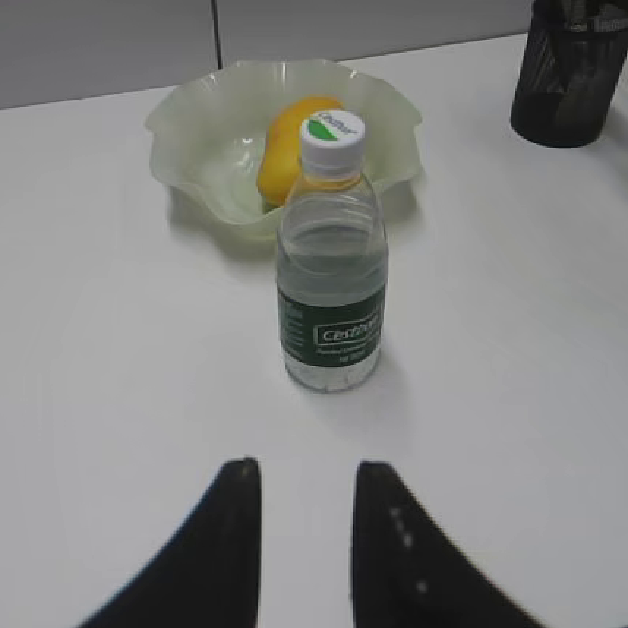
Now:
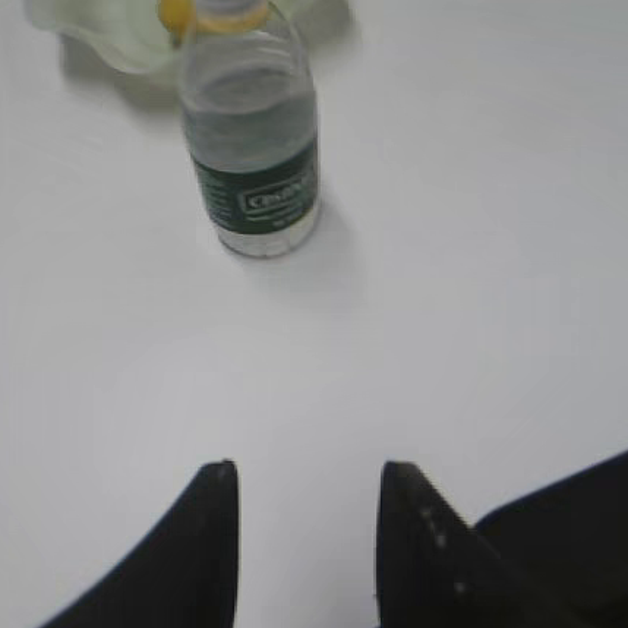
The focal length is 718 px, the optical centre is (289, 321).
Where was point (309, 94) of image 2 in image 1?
[384, 252]
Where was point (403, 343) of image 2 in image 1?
[446, 481]
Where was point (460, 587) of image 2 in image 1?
on the gripper
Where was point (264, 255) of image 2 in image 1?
[325, 389]
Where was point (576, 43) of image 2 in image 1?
[614, 247]
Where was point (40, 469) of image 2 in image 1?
[98, 552]
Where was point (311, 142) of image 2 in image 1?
[380, 292]
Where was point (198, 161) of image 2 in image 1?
[283, 294]
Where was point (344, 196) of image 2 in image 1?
[401, 348]
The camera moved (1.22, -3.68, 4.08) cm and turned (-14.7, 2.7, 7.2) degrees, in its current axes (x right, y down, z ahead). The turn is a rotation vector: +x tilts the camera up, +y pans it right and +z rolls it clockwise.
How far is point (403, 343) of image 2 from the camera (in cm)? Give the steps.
Same point in image 1: (446, 481)
Lens distortion: small
Without the rotation = (446, 481) rotated by (14.7, -2.7, -7.2) degrees = (415, 276)
Shift in y = 276 - 343 = -67 px
Pixels from centre = 276 - 321 = -45 px
Depth = (focal length * move down - pixels from centre * move ahead) / shift = (718 * (-3.68) - (-45) * 4.08) / (-67) = (-2642.24 - (-183.6)) / (-67) = -2458.64 / (-67) = 36.7 cm
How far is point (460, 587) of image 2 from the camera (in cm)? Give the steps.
Same point in image 1: it moves with the camera, so can't triangulate
Depth by eye ~ 8.0 cm
